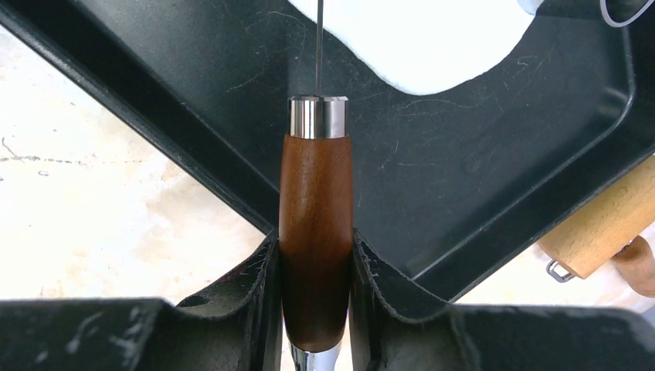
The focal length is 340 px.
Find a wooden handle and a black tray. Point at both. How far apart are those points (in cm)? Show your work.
Wooden handle: pixel (317, 160), depth ≈ 10.8 cm
Black tray: pixel (485, 156), depth ≈ 21.0 cm
Gap in the image plane ≈ 10.3 cm
Depth gap = 21.0 - 10.8 = 10.2 cm
Total distance = √(gap in the image plane² + depth gap²) = √(10.3² + 10.2²) = 14.5 cm
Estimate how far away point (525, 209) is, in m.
0.231
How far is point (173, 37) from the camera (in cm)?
13.5
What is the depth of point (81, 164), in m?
0.150
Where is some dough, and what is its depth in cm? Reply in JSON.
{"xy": [429, 42], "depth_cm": 15.5}
